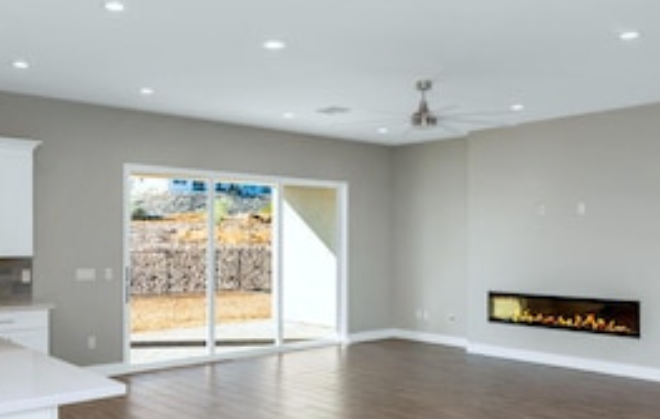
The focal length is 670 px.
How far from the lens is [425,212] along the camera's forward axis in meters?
9.89

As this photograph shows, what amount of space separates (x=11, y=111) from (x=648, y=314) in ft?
22.2

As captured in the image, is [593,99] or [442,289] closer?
[593,99]

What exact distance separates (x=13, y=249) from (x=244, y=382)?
2.60m

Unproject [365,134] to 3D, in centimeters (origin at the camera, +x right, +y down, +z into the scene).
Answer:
(41, -96, 916)

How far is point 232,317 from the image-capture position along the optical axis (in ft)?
27.4

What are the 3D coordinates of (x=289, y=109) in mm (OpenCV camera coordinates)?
(-477, -1050, 7344)

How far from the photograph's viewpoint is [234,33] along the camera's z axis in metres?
4.72

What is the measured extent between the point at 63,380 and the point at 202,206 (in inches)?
217

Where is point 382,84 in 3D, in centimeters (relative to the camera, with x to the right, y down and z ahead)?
(43, -110, 627)

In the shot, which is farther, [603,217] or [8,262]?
[603,217]

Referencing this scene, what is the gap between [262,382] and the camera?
6.71 meters

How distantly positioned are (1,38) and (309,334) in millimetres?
5916

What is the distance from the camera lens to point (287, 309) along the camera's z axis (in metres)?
9.05

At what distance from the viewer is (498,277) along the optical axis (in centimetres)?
855

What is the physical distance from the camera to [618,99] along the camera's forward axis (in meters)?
7.18

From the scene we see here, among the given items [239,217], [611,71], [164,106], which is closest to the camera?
[611,71]

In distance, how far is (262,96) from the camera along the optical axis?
6.70 metres

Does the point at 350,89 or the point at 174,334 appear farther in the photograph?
the point at 174,334

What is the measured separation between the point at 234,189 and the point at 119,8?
429 centimetres

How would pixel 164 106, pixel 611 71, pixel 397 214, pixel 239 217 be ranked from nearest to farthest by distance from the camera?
pixel 611 71, pixel 164 106, pixel 239 217, pixel 397 214

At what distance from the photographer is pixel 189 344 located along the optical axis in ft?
26.5

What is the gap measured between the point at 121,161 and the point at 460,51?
12.3 feet
